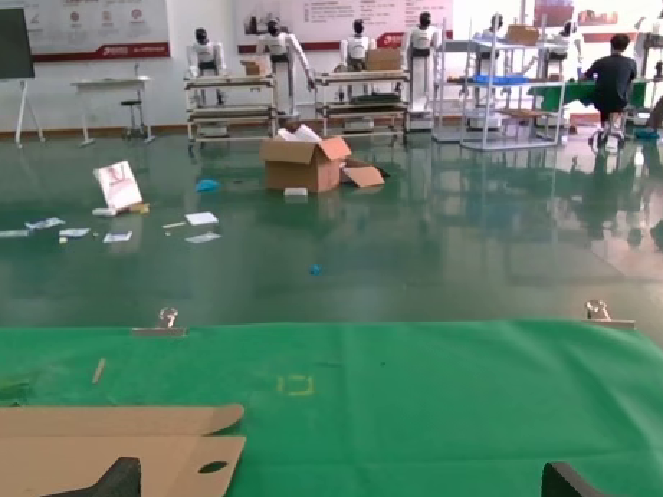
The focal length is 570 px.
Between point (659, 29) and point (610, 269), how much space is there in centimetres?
477.8

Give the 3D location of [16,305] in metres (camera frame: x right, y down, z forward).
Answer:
(-1.582, 0.286, 2.759)

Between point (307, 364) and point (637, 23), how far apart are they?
7.70 metres

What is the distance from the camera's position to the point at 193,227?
12.960ft

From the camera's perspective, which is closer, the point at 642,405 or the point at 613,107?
the point at 642,405

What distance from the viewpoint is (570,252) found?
3545mm

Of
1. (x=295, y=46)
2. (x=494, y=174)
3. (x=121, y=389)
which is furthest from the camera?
(x=295, y=46)

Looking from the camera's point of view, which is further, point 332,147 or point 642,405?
point 332,147

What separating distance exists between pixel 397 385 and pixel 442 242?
3.13 m

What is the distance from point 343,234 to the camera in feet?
12.59

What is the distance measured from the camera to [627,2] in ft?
22.45

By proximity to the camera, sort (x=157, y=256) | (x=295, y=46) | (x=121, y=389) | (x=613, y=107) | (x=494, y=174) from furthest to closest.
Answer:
(x=295, y=46)
(x=613, y=107)
(x=494, y=174)
(x=157, y=256)
(x=121, y=389)

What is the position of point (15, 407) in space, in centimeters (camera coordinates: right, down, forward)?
(-34.3, 17.3, 59.8)

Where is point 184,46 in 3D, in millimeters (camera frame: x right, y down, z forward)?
(-1891, -2605, 7108)

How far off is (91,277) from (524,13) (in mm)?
6298

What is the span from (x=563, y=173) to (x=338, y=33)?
3442mm

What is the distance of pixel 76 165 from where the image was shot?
18.506ft

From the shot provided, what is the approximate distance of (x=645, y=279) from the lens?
125.50 inches

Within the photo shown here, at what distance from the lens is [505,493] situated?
0.48 meters

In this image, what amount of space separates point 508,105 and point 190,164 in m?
3.70

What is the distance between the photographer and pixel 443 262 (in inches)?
132.78

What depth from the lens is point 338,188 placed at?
4.87 m

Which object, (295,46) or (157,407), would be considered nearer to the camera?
(157,407)
